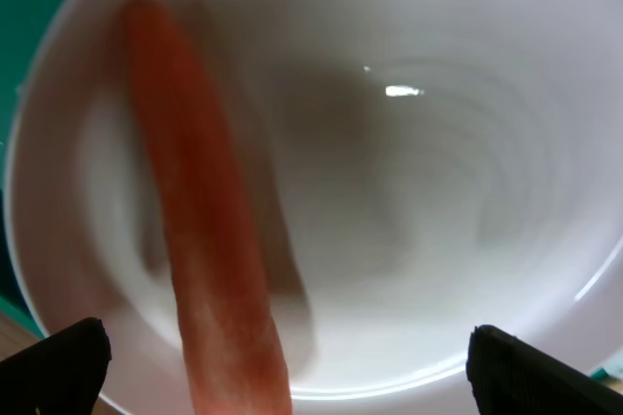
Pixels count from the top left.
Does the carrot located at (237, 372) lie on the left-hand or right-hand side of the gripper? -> Left.
